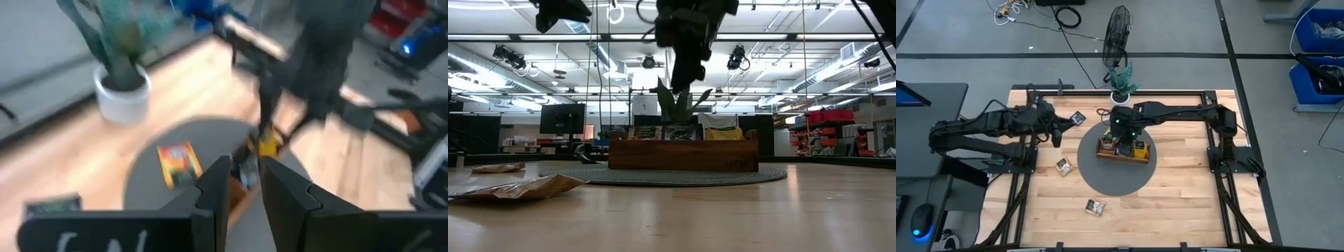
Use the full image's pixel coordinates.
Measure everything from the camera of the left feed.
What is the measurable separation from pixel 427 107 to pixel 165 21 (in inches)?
26.20

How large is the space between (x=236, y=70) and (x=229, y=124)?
0.230 meters

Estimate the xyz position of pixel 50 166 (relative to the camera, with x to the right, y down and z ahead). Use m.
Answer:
(-0.277, 0.060, 0.353)

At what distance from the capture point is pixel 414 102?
0.594 m

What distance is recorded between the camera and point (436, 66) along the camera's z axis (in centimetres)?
375.5

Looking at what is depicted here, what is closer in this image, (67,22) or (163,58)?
(163,58)

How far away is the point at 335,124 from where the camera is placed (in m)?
0.658

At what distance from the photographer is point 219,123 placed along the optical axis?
51.8cm

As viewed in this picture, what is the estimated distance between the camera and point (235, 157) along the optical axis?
0.402 m

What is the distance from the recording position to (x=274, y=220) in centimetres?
8.4

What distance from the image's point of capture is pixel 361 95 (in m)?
2.665

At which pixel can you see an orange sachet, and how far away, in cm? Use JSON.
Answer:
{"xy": [179, 163], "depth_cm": 41.5}

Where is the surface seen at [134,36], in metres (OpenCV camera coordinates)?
(-0.121, -0.121, 0.297)

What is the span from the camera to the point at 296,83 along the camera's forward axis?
22.7 centimetres

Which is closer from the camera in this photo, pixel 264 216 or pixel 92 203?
pixel 92 203

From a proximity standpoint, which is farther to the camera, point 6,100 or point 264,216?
point 6,100

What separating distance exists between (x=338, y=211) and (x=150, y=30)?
40.6 cm

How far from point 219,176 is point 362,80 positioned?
11.225 feet
